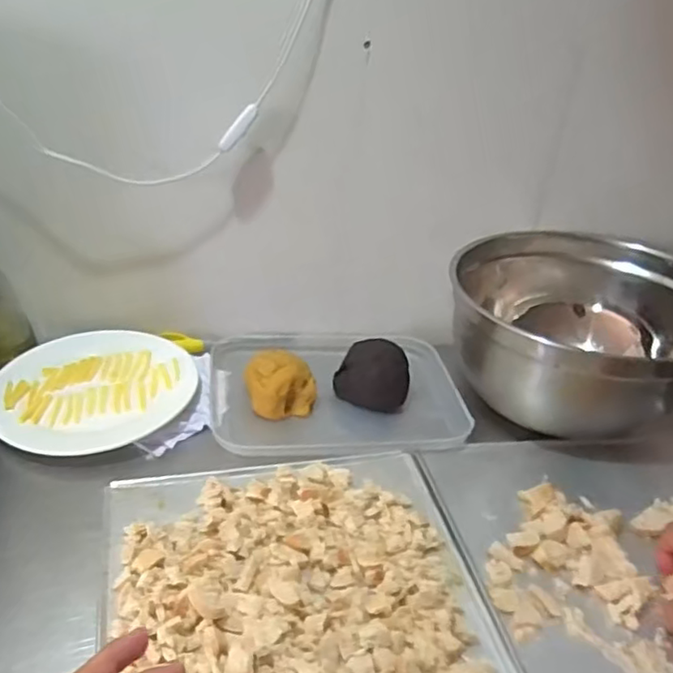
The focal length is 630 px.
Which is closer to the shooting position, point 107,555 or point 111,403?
point 107,555

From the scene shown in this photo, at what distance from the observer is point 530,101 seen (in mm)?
838

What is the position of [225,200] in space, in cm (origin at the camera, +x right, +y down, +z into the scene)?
(-14.5, -16.5, 81.4)

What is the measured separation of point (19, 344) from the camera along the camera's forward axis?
82.0 cm

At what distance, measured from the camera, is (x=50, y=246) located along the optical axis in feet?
2.64

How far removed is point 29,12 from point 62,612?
2.069 ft

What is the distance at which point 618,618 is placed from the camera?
53.8 centimetres

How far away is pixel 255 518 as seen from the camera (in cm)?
57.8

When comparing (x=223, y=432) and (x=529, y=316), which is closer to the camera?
(x=223, y=432)

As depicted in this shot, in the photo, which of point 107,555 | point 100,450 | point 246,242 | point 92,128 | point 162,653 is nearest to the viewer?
point 162,653

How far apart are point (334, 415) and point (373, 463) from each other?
12.0 cm

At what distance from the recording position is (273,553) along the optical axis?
1.799 feet

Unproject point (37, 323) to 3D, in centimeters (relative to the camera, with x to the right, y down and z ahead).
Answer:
(-41.7, -1.7, 83.5)

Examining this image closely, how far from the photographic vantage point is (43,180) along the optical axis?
2.533ft

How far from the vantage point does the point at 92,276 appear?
2.759 feet

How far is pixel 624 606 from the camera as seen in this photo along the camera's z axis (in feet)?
1.78

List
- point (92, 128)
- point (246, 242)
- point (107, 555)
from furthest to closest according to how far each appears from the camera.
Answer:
point (246, 242) → point (92, 128) → point (107, 555)

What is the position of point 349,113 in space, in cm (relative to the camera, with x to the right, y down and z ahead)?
(0.8, -25.5, 80.0)

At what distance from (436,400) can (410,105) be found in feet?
1.16

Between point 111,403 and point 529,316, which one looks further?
point 529,316

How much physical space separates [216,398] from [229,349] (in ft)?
0.41

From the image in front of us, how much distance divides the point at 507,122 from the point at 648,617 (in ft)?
1.91

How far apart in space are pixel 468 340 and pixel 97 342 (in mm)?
480
